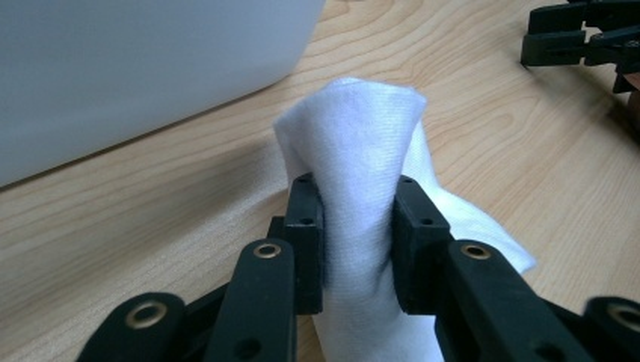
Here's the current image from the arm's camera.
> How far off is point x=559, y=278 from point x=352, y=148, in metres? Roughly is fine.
Measured in 3D, the distance from point x=352, y=148 to point x=559, y=278 is 0.24 metres.
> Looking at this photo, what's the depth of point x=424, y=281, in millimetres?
Seen from the camera, point x=424, y=281 lies at a depth of 80 millimetres.
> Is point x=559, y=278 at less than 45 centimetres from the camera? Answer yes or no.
Yes
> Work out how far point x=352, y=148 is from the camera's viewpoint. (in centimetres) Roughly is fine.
Point x=352, y=148 has a depth from the camera of 9 centimetres.
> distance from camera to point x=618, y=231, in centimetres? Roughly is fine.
Point x=618, y=231 has a depth from the camera of 28 centimetres.
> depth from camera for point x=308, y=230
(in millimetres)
From where the picture was taken, point x=308, y=230 is about 78 millimetres away.
